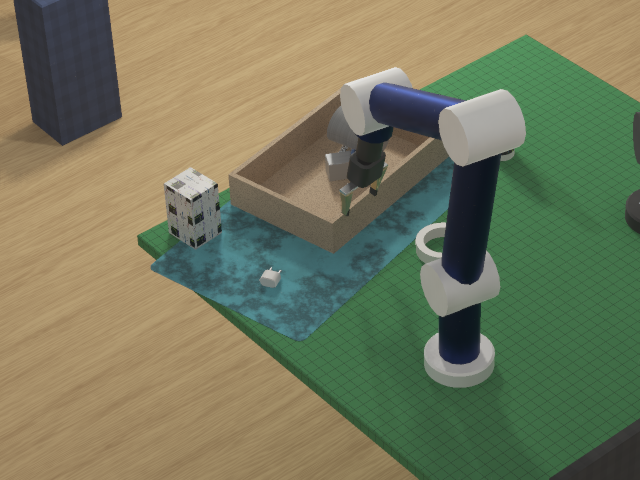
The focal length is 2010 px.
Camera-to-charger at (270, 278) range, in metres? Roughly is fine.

~3.8 metres

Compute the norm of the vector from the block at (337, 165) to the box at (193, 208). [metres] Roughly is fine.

~0.3 metres

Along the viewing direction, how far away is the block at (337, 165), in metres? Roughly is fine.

~4.0 metres

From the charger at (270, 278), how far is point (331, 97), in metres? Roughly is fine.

~0.5 metres

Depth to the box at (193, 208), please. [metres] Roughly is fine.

~3.8 metres

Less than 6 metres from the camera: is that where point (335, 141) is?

yep

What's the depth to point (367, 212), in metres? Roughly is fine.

~3.9 metres

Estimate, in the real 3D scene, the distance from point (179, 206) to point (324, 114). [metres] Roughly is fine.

~0.4 metres

